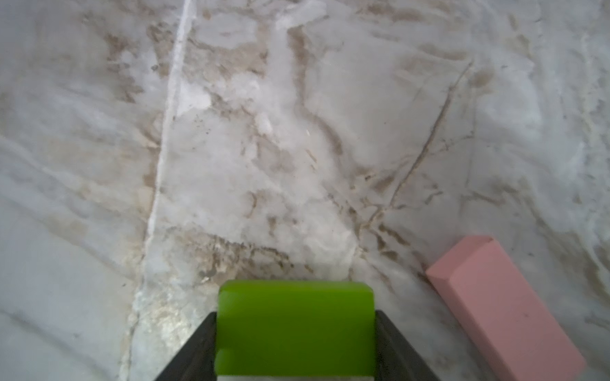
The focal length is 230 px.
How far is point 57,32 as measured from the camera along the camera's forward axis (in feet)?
0.376

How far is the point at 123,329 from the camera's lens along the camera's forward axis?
9.9cm

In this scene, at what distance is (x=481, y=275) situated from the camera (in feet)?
0.330

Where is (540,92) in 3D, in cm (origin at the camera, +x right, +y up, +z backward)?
(12.9, 5.1, -13.3)

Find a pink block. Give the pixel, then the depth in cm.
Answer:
(503, 316), 9.9 cm

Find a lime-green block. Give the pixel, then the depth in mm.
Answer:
(295,325), 86 mm

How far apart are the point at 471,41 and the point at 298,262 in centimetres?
14.8

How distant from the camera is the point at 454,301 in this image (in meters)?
0.103

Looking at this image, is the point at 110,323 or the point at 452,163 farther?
the point at 452,163

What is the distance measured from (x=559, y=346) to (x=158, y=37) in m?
0.227

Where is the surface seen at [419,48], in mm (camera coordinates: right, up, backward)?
(63, 73, -131)

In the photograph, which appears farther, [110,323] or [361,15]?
[361,15]

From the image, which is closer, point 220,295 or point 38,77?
point 220,295

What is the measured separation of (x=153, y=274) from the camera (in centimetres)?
10.3

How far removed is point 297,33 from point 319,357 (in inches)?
5.62

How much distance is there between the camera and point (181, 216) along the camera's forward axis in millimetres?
108

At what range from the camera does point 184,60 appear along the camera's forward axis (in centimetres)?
11.8

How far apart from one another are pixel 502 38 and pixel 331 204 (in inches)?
5.25

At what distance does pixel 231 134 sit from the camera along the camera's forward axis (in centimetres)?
11.5
